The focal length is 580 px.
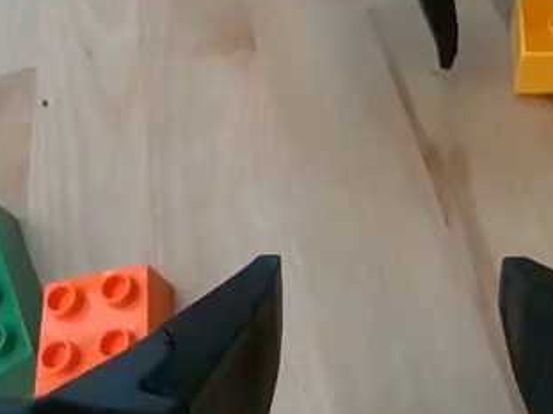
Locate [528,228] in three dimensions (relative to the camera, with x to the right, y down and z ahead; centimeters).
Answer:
(7.7, 0.7, 16.9)

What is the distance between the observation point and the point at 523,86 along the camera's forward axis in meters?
0.19

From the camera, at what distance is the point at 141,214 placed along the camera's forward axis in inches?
7.99

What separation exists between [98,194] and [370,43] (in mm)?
115

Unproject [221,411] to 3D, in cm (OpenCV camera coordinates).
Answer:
(-0.7, 2.5, 7.3)

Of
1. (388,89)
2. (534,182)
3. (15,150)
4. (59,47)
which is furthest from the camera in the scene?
(59,47)

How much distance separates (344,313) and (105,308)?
6.7 cm

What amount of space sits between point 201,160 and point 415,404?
0.359 feet

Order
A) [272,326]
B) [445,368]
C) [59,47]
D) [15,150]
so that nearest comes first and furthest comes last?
[272,326] < [445,368] < [15,150] < [59,47]

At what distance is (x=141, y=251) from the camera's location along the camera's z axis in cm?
19.6

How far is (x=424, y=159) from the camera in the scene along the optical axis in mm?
188

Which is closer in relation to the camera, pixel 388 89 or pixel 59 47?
pixel 388 89

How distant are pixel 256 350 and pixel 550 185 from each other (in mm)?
127

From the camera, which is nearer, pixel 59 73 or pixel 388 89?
pixel 388 89

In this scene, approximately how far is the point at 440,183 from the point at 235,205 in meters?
0.07

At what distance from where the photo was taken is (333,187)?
7.53 inches

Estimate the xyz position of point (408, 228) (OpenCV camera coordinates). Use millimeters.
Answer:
(41, 7, 178)

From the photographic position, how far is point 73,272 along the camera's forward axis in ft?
0.65

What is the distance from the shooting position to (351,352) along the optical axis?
0.537ft

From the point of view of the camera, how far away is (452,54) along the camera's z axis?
190 mm

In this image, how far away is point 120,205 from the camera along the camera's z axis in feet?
0.68

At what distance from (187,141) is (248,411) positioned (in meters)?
0.14
